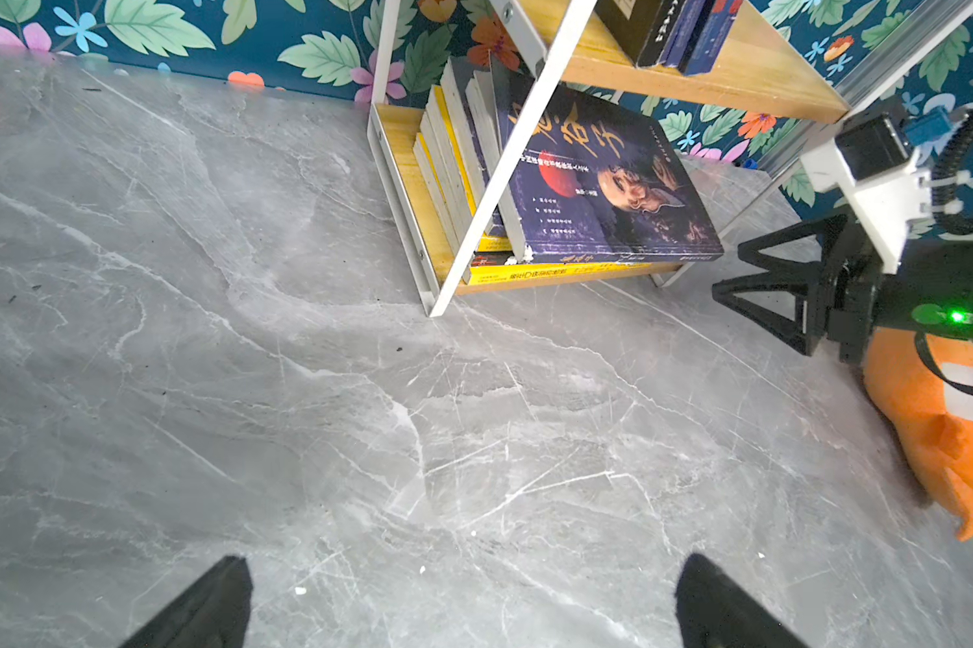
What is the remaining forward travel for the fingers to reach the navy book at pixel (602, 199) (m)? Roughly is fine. Looks like 0.29 metres.
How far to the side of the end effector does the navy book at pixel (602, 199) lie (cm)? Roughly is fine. 11 centimetres to the right to line up with the navy book at pixel (602, 199).
